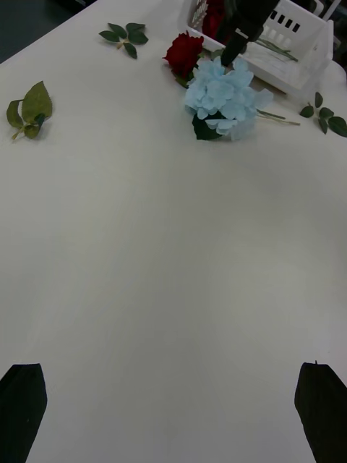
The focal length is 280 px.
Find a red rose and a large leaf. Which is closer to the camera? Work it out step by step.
Red rose: at (183, 53), depth ≈ 59.7 cm
Large leaf: at (36, 100), depth ≈ 44.6 cm
Comparison: 44.6 < 59.7
Closer: large leaf
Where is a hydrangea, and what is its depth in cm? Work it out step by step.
Location: (210, 89)
Edges: (193, 71), (256, 114)
Apparent size = sqrt((256 - 193)^2 + (114 - 71)^2) = 76 px
Actual size ≈ 14.5 cm
Depth = focal length * actual size / apparent size = 280 * 14.5 / 76 = 53.4 cm
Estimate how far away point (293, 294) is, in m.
0.438
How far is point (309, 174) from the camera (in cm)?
60.2
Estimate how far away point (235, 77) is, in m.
0.521
